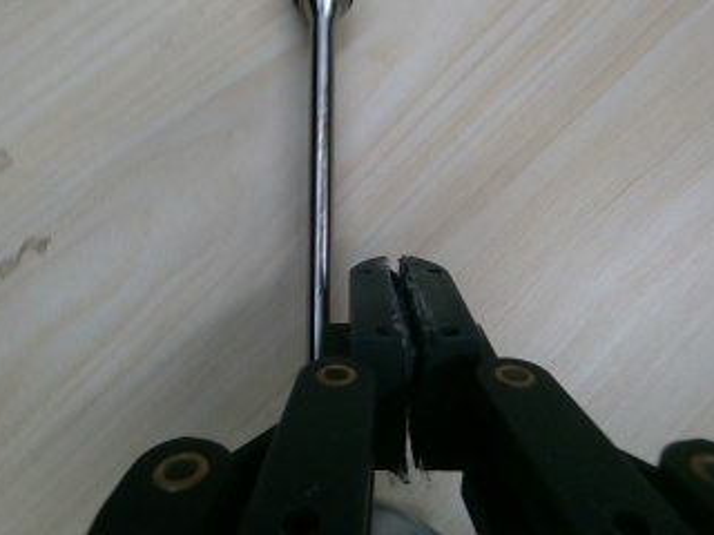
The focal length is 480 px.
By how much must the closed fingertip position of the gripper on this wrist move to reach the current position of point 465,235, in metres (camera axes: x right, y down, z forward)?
(0.021, -0.016, 0.024)

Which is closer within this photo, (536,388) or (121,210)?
(536,388)

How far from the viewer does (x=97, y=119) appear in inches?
5.31

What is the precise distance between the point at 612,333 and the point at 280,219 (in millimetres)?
98

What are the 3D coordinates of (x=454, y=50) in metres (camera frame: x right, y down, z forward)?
(0.029, -0.065, 0.144)

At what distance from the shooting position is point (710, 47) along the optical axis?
0.486ft

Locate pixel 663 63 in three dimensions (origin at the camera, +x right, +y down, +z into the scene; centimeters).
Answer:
(9.3, -6.2, 14.7)

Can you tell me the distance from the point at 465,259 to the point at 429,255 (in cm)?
1.0

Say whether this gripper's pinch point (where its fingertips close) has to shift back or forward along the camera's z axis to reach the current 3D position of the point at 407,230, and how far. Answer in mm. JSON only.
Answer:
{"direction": "forward", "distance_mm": 24}

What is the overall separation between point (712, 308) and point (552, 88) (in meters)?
0.079

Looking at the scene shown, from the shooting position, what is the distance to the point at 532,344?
0.440 feet

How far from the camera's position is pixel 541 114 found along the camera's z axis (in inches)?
5.61

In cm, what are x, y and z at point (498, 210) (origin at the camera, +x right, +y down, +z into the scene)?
(4.0, -1.6, 13.8)

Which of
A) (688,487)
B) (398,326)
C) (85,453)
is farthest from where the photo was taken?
(85,453)

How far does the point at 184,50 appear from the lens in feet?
0.456

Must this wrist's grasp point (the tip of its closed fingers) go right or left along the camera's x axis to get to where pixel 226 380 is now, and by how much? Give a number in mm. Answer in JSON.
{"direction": "left", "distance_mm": 44}

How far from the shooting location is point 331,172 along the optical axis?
0.134 metres

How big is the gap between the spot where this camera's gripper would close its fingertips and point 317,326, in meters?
0.026

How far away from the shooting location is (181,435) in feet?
0.414

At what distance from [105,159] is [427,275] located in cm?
9.8

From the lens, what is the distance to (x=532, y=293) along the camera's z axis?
136 mm

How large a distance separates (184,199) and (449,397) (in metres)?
0.093

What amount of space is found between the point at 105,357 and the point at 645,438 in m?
0.148

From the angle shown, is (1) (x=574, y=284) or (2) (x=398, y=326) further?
(1) (x=574, y=284)

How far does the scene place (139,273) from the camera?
13.0cm

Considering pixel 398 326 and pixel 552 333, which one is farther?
pixel 552 333

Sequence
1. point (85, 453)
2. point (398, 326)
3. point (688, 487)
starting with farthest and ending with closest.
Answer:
point (85, 453) > point (398, 326) > point (688, 487)
